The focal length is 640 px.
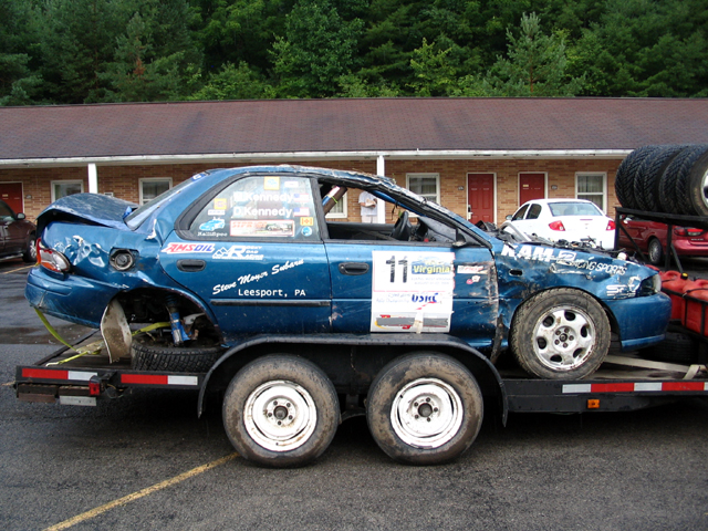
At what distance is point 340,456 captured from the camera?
14.6 feet

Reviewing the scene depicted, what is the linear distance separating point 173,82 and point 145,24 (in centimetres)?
416

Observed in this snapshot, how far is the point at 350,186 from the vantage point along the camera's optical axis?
4727mm

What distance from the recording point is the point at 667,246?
5.85 metres

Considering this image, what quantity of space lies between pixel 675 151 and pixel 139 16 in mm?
42431

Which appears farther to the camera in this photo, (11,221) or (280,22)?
(280,22)

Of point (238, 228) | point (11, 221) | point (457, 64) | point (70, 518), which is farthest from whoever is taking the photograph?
point (457, 64)

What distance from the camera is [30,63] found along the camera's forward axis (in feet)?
134

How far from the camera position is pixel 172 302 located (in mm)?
4531

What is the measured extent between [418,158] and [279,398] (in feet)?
54.0

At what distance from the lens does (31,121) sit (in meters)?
21.8

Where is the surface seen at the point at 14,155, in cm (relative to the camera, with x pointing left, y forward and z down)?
(990, 1867, -321)

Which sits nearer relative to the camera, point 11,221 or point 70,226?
point 70,226

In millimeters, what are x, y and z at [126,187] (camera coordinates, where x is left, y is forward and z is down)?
(7375, 20750, -2530)

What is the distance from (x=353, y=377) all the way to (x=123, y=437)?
1.86m

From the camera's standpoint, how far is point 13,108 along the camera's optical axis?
22984mm

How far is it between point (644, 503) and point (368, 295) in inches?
82.2

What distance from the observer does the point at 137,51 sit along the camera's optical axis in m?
39.0

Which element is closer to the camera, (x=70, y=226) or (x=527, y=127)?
(x=70, y=226)

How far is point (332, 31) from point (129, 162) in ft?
89.1

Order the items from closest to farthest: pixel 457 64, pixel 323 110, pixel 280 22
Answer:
pixel 323 110
pixel 457 64
pixel 280 22

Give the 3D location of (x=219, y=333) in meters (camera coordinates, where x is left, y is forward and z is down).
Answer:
(0.93, 4.45, 0.47)

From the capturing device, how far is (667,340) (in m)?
5.16
